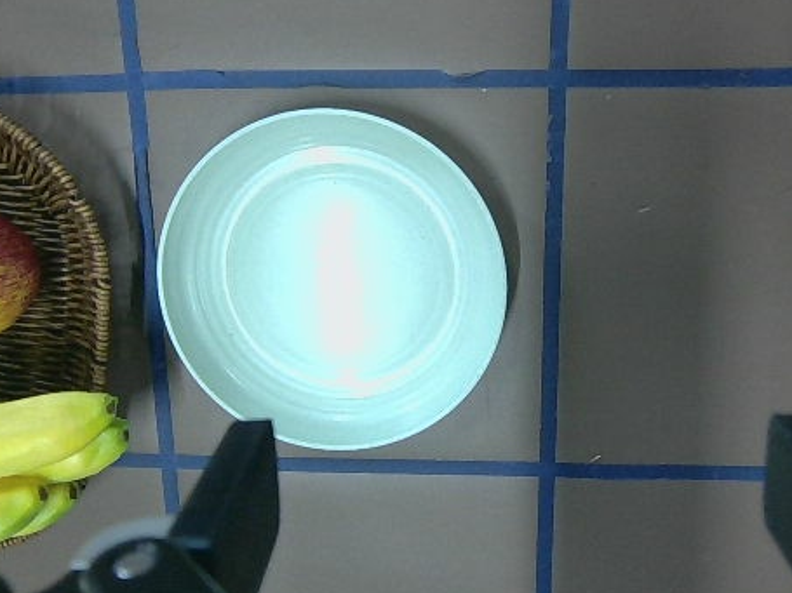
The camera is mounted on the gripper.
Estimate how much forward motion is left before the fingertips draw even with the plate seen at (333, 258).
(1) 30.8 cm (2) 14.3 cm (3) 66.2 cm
(1)
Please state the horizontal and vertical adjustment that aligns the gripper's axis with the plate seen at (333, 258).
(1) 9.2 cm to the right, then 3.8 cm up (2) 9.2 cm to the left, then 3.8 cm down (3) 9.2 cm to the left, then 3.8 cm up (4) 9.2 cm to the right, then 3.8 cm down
(2)
